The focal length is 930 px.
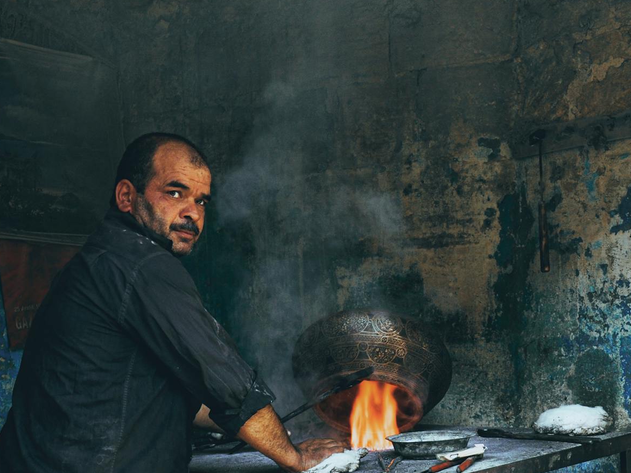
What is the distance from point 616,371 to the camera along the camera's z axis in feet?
12.0

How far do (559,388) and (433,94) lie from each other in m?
1.37

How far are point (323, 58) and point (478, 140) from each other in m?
0.92

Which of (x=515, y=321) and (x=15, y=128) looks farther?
(x=15, y=128)

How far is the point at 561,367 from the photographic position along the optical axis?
3809 millimetres

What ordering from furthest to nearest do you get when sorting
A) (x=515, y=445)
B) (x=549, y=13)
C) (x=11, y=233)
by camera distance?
(x=11, y=233)
(x=549, y=13)
(x=515, y=445)

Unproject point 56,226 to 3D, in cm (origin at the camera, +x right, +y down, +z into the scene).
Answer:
(-134, -5, 473)

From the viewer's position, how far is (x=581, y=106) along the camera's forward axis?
3771mm

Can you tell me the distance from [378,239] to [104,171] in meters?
1.61

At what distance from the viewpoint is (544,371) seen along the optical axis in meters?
3.86

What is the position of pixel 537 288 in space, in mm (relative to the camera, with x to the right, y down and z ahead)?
(908, 216, 3883)

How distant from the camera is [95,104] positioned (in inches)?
195

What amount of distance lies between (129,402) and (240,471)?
0.53m

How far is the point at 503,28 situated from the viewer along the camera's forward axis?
4.01 meters

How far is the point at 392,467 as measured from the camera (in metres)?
2.82

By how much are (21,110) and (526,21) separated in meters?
2.50

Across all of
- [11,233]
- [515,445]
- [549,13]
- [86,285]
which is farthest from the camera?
[11,233]

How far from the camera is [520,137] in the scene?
13.0 ft

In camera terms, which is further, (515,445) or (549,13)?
(549,13)

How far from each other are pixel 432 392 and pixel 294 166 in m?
1.47

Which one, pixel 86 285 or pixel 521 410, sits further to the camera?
pixel 521 410

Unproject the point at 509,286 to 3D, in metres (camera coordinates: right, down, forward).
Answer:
(0.81, 0.21, 3.95)

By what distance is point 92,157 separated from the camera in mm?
4906
